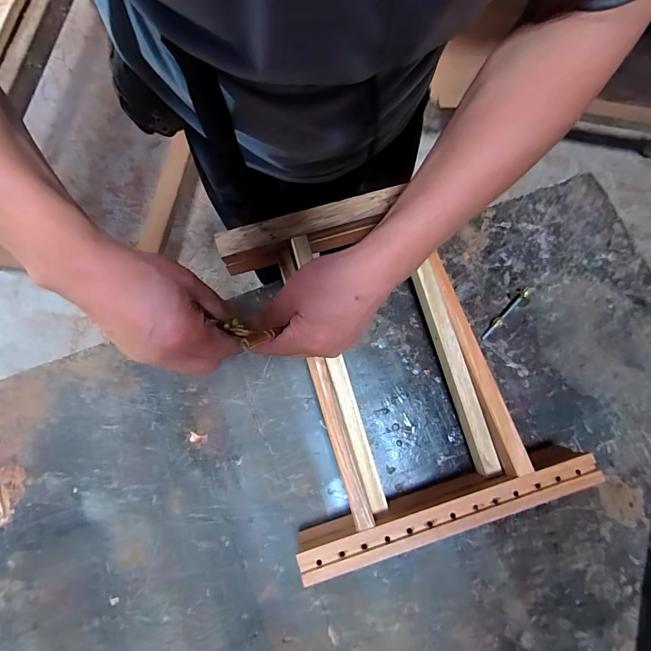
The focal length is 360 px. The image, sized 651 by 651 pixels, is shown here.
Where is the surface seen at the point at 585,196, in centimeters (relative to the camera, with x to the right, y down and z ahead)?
(37.1, -18.4, 51.8)

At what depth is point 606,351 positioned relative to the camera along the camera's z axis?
47.1 centimetres

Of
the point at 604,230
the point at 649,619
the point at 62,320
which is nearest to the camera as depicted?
the point at 649,619

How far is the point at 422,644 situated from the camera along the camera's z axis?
1.301 feet

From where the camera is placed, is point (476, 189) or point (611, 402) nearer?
point (476, 189)

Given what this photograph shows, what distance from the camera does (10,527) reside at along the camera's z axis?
412 mm

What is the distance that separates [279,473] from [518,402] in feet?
1.02

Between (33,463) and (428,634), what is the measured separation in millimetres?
491

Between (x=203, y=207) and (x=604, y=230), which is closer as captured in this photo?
(x=604, y=230)

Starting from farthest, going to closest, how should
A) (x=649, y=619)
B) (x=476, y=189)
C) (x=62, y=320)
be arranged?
(x=62, y=320), (x=649, y=619), (x=476, y=189)

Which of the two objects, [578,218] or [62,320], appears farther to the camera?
[62,320]

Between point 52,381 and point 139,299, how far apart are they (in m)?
0.29

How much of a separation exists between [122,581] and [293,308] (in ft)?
1.23

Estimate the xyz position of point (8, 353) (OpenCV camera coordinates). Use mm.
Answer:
(-978, 87, 1119)

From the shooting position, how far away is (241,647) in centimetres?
39.2

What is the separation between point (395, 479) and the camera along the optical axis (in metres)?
0.43

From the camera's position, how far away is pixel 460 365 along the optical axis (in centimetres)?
42.2

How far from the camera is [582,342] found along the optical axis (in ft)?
1.55

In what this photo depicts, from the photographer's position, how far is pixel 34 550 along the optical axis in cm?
40.7

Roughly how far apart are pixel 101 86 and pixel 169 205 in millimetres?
622

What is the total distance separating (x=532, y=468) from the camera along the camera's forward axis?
0.38 metres

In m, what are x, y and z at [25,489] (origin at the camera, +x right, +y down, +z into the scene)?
(-0.348, 0.191, 0.421)

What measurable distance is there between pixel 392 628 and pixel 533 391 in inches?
12.62
